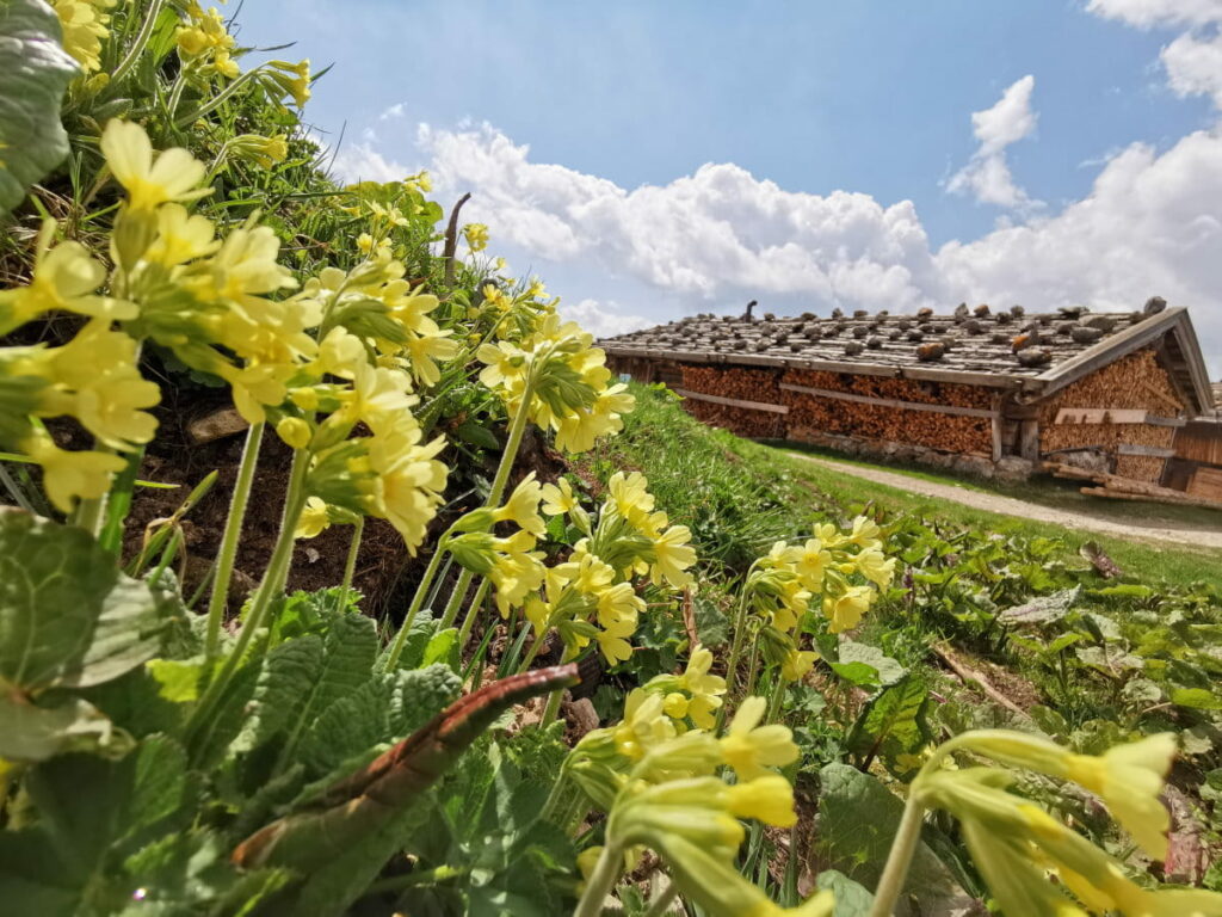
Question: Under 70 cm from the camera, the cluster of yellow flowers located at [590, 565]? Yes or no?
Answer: yes

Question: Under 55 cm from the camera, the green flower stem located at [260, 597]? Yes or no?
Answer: yes

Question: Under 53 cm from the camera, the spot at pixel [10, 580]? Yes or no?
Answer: yes

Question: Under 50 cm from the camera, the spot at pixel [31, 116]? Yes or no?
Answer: yes

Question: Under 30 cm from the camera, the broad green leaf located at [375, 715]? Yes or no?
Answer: yes

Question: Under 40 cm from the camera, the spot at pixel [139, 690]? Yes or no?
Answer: yes

